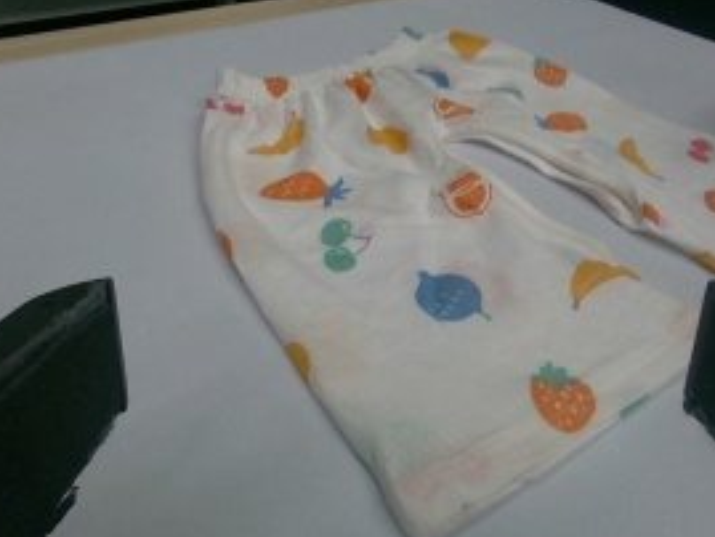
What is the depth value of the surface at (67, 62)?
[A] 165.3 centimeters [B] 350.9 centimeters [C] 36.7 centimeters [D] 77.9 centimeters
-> [C] 36.7 centimeters
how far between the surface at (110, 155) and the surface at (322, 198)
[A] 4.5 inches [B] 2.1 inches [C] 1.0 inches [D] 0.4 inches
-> [A] 4.5 inches
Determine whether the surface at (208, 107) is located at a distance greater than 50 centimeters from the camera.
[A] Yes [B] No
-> [B] No
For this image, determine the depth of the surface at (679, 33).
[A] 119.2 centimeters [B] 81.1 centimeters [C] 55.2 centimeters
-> [C] 55.2 centimeters
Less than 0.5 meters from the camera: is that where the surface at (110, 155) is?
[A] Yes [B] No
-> [A] Yes
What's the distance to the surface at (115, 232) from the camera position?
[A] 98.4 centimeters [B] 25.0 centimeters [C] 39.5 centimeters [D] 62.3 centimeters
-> [B] 25.0 centimeters
